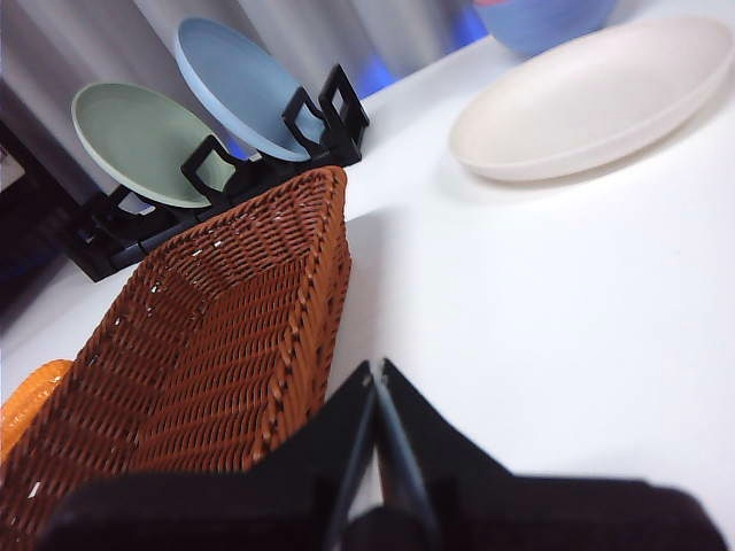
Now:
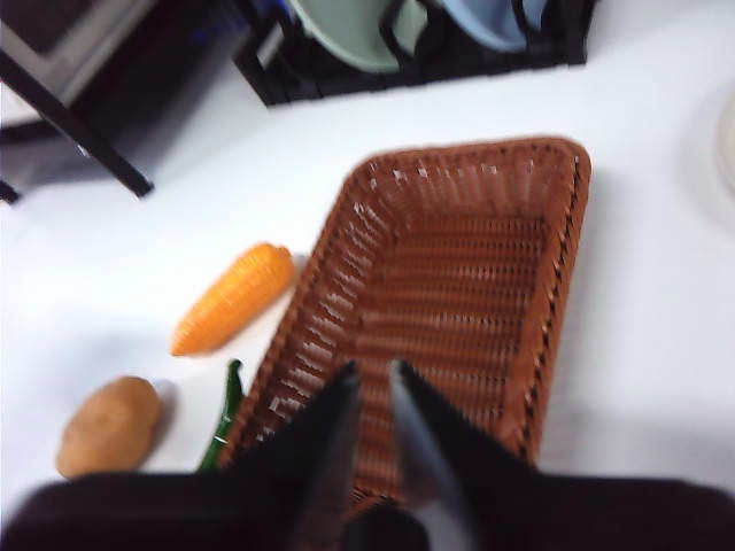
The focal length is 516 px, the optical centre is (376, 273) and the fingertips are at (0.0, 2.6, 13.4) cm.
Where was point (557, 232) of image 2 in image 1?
[316, 233]
